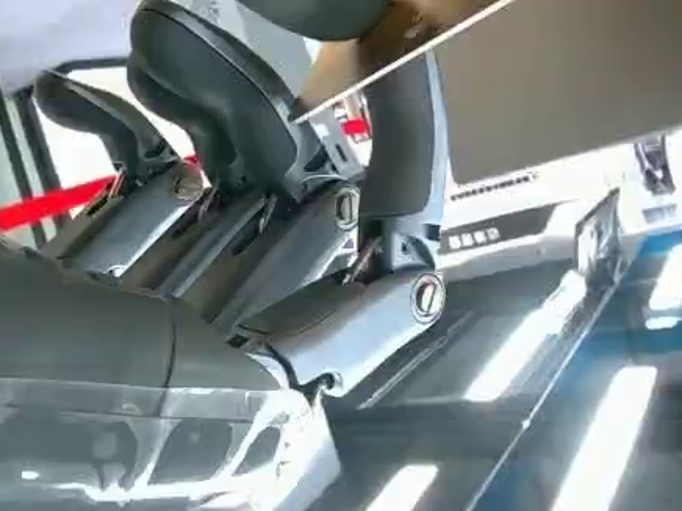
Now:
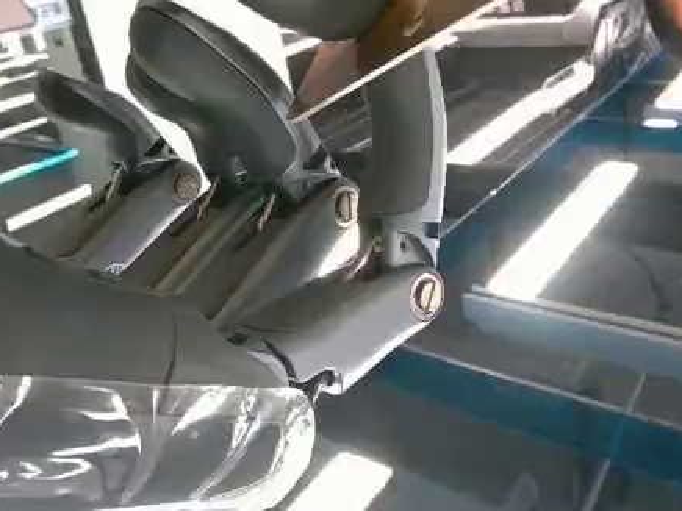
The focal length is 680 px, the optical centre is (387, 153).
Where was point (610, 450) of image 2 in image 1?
out of view
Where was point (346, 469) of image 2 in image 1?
out of view
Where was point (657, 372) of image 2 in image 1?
out of view
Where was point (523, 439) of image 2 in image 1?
out of view
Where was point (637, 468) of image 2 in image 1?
out of view
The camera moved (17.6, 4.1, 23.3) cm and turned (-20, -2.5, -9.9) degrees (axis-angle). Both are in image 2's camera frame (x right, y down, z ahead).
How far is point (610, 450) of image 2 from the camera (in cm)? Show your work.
Same point in image 1: out of view, so can't triangulate
Depth by eye ≈ 198.6 cm
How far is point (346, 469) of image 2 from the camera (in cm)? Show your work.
Same point in image 1: out of view, so can't triangulate
Depth by eye ≈ 194.9 cm
